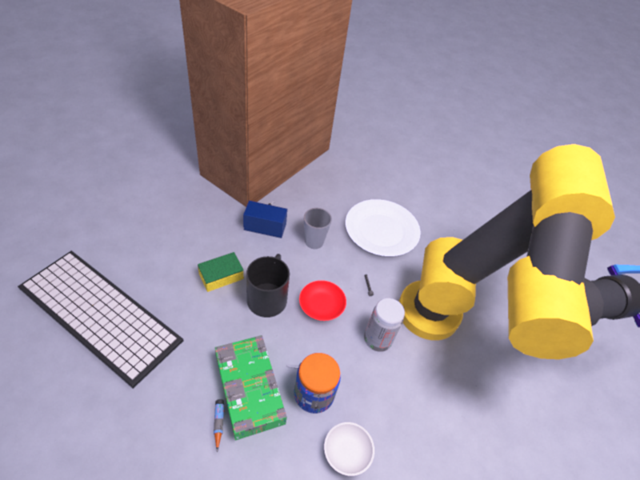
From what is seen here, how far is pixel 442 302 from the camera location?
93.1 cm

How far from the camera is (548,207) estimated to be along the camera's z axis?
2.293ft

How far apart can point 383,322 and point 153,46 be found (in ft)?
4.546

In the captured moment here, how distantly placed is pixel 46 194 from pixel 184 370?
625mm

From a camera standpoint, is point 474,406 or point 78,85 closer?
point 474,406

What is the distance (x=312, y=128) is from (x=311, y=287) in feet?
1.506

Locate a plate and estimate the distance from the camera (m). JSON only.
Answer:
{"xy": [382, 227], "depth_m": 1.224}

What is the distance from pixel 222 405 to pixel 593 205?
0.713m

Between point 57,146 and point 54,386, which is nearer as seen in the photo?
point 54,386

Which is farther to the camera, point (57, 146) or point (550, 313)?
point (57, 146)

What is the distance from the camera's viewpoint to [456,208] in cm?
130.9

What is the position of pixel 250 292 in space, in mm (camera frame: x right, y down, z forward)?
(-147, 110, 971)

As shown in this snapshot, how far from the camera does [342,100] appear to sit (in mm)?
1599

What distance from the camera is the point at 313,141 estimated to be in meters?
1.306

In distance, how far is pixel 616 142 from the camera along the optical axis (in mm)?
1615

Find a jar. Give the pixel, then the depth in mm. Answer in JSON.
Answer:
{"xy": [384, 324], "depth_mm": 909}

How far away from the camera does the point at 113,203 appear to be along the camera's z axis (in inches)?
46.50

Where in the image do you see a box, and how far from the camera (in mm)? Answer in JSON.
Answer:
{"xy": [250, 387], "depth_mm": 871}

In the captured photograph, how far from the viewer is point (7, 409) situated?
2.745ft

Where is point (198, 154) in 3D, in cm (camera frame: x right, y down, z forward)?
(-32.0, -22.7, 122.2)
